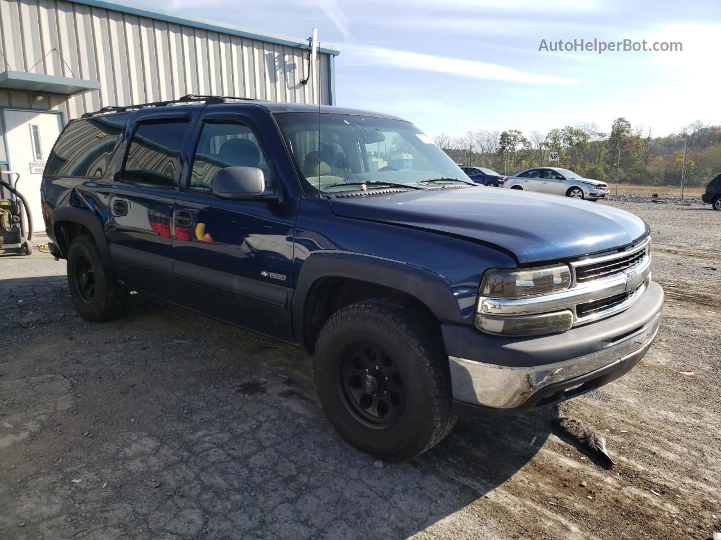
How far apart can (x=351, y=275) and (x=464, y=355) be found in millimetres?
733

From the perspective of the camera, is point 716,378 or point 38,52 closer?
point 716,378

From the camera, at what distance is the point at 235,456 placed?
9.29ft

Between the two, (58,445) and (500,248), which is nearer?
(500,248)

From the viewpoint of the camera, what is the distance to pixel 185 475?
266cm

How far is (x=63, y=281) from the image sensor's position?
6.70m

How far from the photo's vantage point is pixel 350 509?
7.92ft

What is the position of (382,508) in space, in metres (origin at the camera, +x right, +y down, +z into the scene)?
(0.10, 1.12, 2.42)

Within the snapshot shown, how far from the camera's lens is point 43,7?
10.2 metres

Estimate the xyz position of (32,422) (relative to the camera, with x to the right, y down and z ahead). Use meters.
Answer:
(-2.01, 0.94, 3.19)

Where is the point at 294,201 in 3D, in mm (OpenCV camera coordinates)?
(-387, -403, 3033)

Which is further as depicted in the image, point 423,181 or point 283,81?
point 283,81

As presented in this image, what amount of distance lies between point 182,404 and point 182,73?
10977 mm

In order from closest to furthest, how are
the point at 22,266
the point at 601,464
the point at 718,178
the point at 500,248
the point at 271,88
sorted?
the point at 500,248 < the point at 601,464 < the point at 22,266 < the point at 271,88 < the point at 718,178

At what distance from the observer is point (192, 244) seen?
142 inches

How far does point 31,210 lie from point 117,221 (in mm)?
8473

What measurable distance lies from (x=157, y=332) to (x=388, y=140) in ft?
9.16

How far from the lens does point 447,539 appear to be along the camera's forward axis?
7.34 ft

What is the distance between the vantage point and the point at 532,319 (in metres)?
2.29

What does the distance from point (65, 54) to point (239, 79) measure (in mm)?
4031

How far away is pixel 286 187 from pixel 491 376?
1610 mm

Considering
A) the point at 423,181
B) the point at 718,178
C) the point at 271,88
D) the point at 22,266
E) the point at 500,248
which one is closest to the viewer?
the point at 500,248

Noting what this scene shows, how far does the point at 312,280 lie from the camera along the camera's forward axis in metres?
2.89
